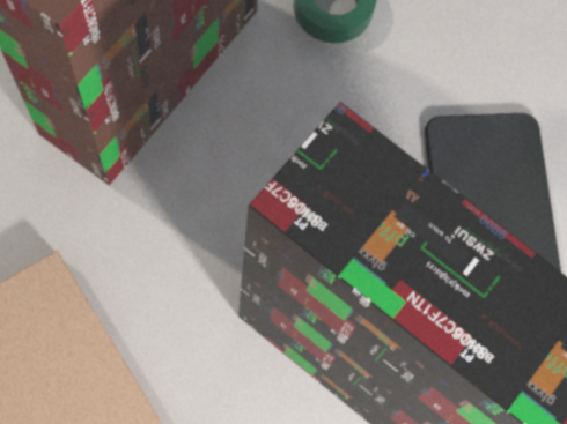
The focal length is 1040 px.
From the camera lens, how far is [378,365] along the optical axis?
492mm

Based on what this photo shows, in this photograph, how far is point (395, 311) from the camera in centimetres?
41.5

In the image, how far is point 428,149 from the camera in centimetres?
67.6

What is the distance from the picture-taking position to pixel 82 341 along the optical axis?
0.611m

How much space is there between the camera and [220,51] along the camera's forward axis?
0.689m

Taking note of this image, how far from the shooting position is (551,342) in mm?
415

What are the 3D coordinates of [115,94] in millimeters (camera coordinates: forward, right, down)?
(568, -91, -64)

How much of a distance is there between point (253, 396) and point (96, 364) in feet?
0.314

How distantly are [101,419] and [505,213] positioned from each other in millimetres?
280

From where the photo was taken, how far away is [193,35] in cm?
62.1

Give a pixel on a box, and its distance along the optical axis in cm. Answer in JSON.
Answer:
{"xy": [422, 307], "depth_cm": 41.6}

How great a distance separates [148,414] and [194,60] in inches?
8.58

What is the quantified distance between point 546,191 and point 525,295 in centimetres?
26.6

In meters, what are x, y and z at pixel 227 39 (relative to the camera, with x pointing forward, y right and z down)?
(0.686, -0.037, -0.113)

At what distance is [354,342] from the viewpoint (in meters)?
0.488
